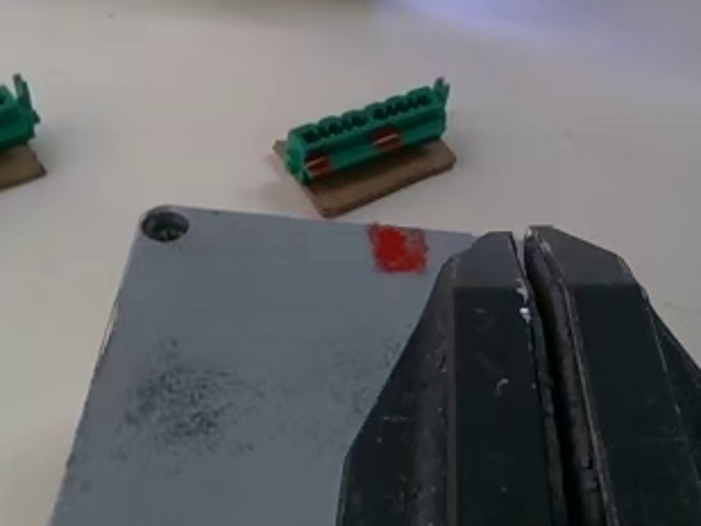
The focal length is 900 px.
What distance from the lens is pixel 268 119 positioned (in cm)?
24.2

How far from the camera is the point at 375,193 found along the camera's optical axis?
22.6 centimetres

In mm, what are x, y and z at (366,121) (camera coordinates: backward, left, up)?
(-222, -4, 36)

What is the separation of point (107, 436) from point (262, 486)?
21 mm

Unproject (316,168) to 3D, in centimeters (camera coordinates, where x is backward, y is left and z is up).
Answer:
(-21.8, 0.8, 2.3)

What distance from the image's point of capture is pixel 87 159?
0.752ft

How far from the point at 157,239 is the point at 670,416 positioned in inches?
3.85

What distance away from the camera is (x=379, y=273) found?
14.2 centimetres

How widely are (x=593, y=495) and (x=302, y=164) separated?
0.165 m

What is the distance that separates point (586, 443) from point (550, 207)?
0.174m

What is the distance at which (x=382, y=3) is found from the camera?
0.276 m

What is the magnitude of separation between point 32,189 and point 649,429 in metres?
0.189

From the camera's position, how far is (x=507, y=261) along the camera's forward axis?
0.263 feet

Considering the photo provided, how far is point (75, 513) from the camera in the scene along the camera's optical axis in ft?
0.379

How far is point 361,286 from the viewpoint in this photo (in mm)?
140

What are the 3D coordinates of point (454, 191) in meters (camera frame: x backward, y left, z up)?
(-0.232, -0.028, 0.019)

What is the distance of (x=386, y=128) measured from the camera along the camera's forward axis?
0.731 feet

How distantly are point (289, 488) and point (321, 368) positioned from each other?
1.8 centimetres
